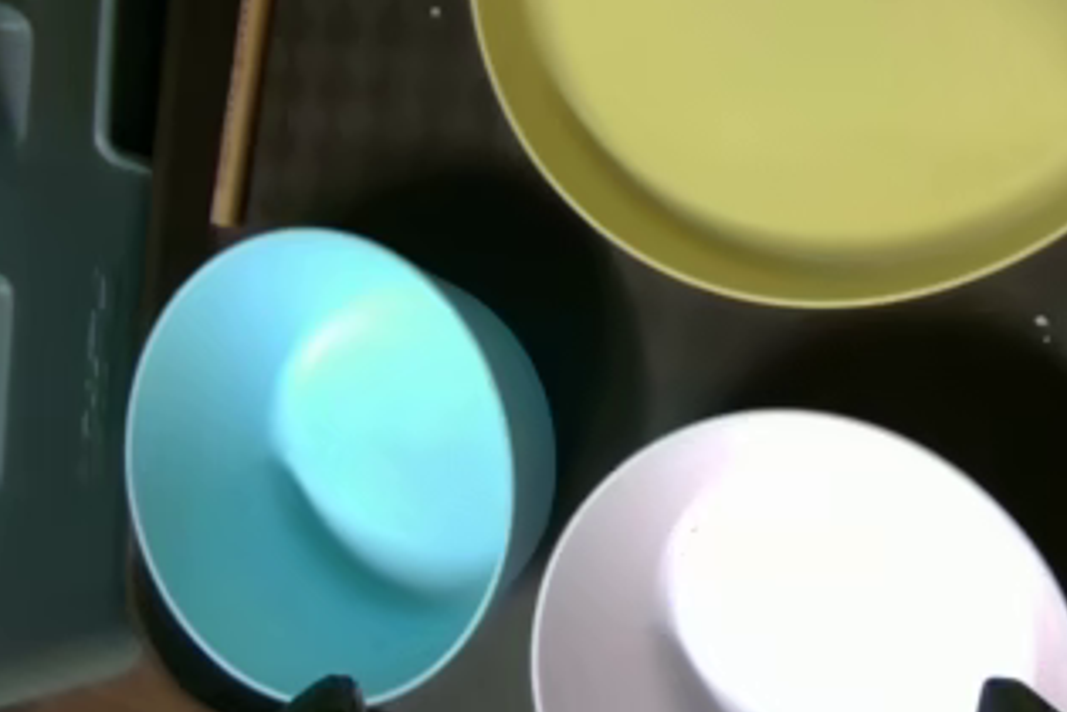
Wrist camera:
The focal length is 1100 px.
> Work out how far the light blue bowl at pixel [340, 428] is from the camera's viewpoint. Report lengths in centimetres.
32.4 centimetres
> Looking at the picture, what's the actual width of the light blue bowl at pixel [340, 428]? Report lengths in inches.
4.5 inches
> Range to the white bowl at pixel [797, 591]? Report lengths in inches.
10.7 inches
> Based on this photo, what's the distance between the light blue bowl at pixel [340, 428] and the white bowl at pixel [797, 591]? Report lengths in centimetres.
14.4 centimetres
